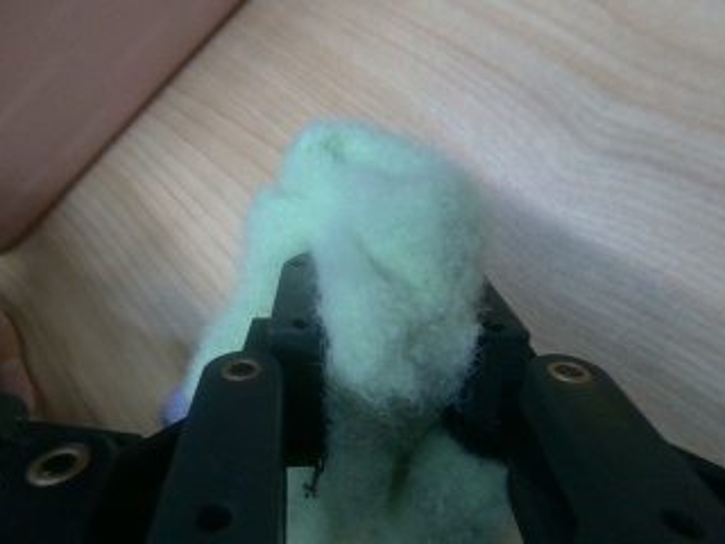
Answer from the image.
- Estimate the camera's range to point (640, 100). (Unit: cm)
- Around 13.1 cm.
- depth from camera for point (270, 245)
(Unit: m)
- Around 0.098 m.
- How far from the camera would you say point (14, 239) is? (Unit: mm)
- Around 198 mm.
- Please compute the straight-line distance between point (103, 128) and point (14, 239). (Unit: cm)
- Around 6.2 cm.
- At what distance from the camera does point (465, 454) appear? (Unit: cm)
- Around 8.2 cm.
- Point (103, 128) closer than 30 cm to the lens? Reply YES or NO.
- YES.
